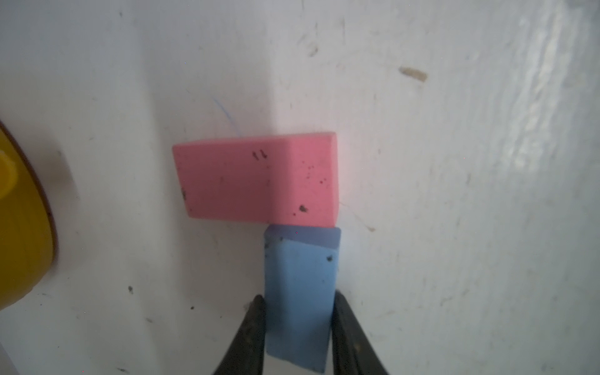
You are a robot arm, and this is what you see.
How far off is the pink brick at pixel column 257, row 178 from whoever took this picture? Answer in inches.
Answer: I'd estimate 2.8 inches.
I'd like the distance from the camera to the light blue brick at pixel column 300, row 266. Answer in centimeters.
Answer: Maybe 7.6 centimeters.
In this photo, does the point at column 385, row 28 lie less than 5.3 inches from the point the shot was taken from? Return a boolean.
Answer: true
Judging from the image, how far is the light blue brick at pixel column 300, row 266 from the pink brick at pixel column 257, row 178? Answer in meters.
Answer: Roughly 0.033 meters.
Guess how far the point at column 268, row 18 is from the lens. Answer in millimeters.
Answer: The camera is 70 millimeters from the point at column 268, row 18.
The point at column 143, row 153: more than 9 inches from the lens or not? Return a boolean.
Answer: false
